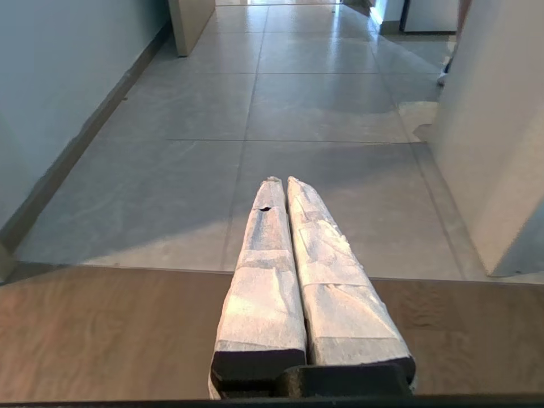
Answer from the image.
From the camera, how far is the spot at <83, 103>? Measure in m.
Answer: 1.382 m.
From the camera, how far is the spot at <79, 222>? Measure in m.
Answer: 1.096 m.
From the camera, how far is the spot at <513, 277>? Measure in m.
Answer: 0.959 m.
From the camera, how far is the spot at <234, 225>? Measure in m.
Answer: 1.093 m.
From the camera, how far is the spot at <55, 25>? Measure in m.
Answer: 1.201 m.
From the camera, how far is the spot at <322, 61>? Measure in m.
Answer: 2.001 m.
